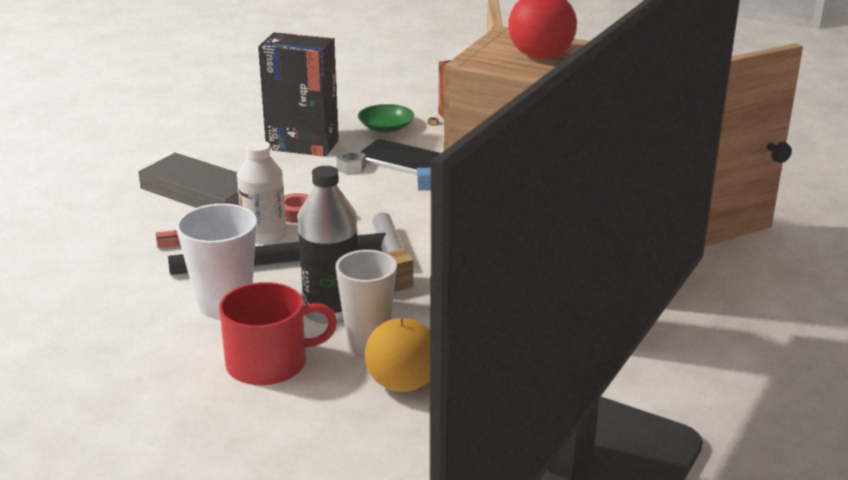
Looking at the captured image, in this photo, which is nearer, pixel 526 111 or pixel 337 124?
pixel 526 111

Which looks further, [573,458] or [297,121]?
[297,121]

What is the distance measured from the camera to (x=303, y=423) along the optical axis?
1.178m

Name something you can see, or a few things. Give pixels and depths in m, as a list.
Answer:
- bottle (263, 192): 1.459 m
- bowl (385, 117): 1.840 m

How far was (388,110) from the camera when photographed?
184.5 cm

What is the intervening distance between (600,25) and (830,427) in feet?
4.037

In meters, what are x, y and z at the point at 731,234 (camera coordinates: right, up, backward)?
(0.404, 0.007, -1.500)

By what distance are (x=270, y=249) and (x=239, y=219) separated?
3.71 inches

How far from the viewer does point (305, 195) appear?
1.575 meters

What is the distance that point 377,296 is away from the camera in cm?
123.1

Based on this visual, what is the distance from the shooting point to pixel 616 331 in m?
1.055

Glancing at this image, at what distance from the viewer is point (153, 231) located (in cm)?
152.6

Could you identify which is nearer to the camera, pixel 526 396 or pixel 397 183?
pixel 526 396

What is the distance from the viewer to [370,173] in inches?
66.00

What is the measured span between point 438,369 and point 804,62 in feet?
5.097

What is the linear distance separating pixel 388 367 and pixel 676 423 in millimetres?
300

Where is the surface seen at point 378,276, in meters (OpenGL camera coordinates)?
(-0.051, -0.041, -1.280)

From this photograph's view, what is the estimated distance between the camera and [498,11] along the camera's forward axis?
4.975 feet
